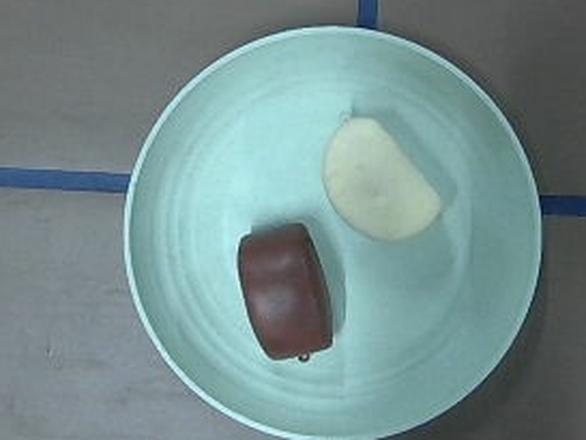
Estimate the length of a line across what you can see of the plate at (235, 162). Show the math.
Real span ≈ 20.1 cm
Edges: (125, 236), (541, 236)
Apparent span = 541 - 125 = 416 px
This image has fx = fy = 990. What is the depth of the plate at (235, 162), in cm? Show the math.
Depth = focal length * real span / apparent span = 990 * 20.1 / 416 = 47.8 cm
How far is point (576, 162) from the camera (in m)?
0.499
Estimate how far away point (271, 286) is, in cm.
46.2
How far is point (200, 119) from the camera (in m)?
0.490
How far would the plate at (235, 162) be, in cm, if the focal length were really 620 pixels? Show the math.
Depth = focal length * real span / apparent span = 620 * 20.1 / 416 = 30.0 cm
